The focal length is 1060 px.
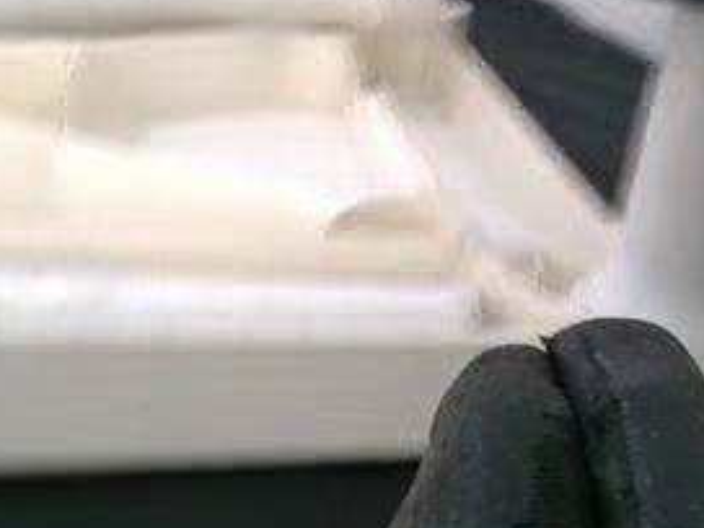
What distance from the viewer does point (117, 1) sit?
16.20 inches

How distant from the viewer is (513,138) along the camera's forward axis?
0.362m

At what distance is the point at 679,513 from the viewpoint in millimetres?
63

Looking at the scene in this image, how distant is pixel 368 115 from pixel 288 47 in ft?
0.172

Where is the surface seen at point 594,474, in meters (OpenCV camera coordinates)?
(0.017, 0.015, 0.070)

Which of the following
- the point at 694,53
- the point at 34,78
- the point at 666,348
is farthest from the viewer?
the point at 34,78

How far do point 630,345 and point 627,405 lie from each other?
0.041 ft

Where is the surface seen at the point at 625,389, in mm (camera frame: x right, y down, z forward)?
(20, 10, 76)

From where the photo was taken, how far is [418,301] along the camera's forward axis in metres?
0.239

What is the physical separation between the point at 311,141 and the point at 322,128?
0.057 ft

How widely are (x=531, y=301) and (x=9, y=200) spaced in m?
0.137

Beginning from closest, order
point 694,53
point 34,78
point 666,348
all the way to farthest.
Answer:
1. point 666,348
2. point 694,53
3. point 34,78

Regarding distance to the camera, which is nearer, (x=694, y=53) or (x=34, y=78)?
(x=694, y=53)

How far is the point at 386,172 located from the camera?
35.0 centimetres

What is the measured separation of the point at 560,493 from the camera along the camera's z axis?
0.068 metres

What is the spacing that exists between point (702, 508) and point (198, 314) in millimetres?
169

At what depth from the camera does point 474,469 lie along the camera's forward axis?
0.070 meters

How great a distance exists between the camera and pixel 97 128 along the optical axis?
0.368 meters

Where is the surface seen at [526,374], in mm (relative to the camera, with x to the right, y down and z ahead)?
(14, 9, 83)

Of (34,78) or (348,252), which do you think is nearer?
(348,252)

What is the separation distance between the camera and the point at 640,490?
6.5cm
